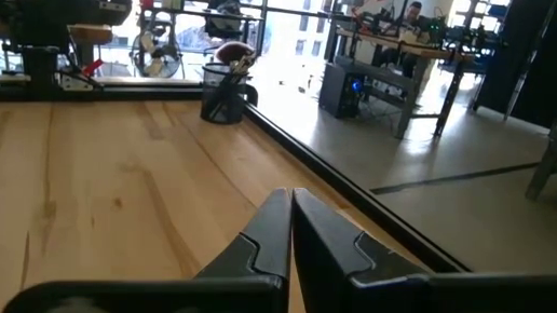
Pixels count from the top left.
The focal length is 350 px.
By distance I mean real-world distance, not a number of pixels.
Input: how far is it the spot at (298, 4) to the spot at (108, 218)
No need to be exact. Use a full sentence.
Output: In the real scene, the spot at (298, 4) and the spot at (108, 218) are separated by 503 cm, point to point.
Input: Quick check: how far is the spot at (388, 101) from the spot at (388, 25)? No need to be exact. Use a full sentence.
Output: Between the spot at (388, 101) and the spot at (388, 25), the distance is 88 cm.
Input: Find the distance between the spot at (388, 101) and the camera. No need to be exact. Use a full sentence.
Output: The distance between the camera and the spot at (388, 101) comes out to 354 cm.
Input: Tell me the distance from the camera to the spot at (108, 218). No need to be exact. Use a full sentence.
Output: From the lens, the spot at (108, 218) is about 36 cm away.
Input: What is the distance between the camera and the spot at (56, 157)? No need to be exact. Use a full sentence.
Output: The spot at (56, 157) appears at a camera distance of 45 cm.
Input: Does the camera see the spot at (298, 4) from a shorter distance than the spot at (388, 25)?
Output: Nope.
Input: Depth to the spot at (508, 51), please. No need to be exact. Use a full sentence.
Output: The distance between the camera and the spot at (508, 51) comes out to 446 cm.
